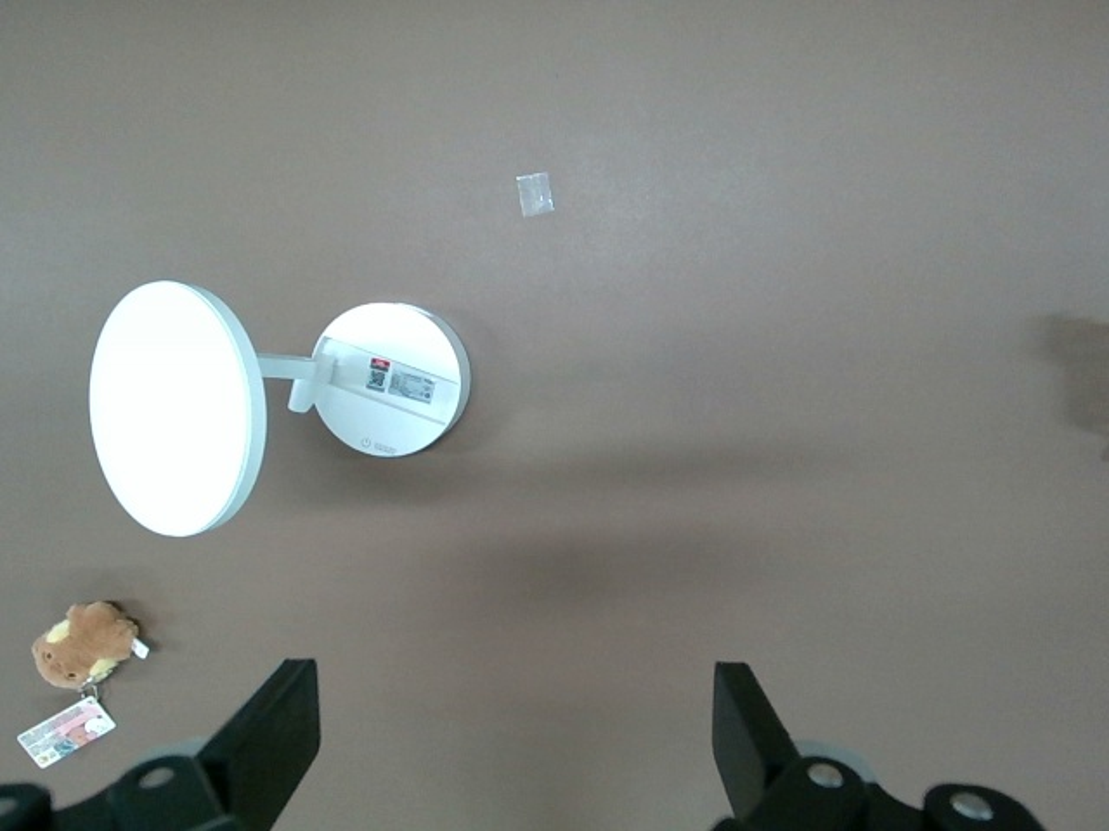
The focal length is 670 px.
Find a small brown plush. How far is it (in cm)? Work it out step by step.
Position in the image: (82, 643)
Endpoints: (65, 618), (108, 674)
Span in the image = √((108 - 65)² + (674 - 618)²) = 71 px
Real span ≈ 6.0 cm
Distance from the camera = focal length · real span / span in the image = 670 · 6.0 / 71 = 56.6 cm
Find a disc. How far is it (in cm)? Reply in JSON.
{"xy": [177, 409], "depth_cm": 30.1}
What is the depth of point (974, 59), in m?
0.474
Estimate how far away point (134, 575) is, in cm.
58.1
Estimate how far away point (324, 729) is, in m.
0.593
